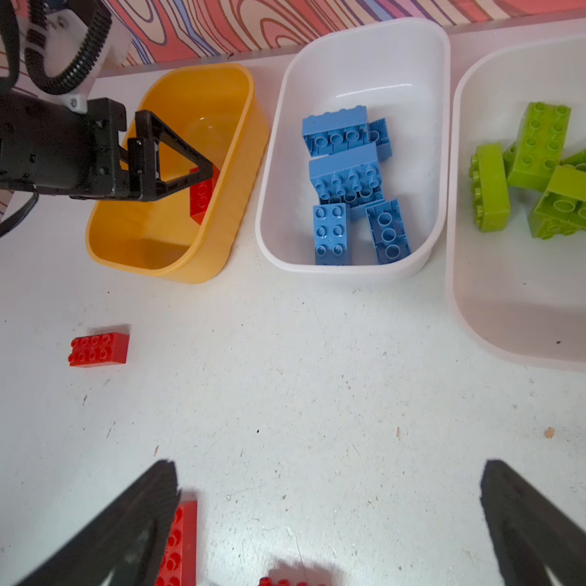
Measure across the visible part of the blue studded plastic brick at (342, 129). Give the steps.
Physical span ≈ 6.3 cm
Edges: (303, 138), (367, 125)
Span in the image = √((367 - 303)² + (138 - 125)²) = 65 px
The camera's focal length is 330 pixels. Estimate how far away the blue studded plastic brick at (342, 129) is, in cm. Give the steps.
Distance from the camera = focal length × physical span / span in the image = 330 × 6.3 / 65 = 32.0 cm
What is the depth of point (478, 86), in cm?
28.3
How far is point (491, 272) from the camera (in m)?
0.28
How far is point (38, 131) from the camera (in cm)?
22.5
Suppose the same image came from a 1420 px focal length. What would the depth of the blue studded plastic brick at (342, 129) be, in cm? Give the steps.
Distance from the camera = focal length × physical span / span in the image = 1420 × 6.3 / 65 = 137.6 cm
